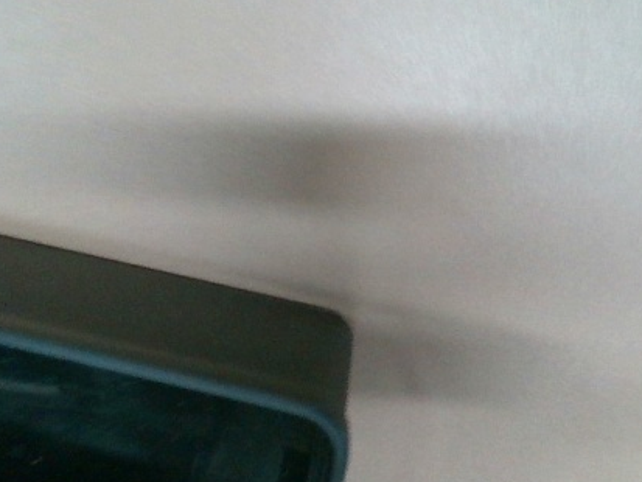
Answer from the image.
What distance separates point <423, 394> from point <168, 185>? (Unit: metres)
0.14m.

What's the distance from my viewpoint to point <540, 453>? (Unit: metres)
0.26m.

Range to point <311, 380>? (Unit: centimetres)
19cm.

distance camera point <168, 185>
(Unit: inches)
10in.

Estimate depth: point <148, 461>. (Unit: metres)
0.29m.

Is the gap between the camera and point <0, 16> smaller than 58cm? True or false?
True.

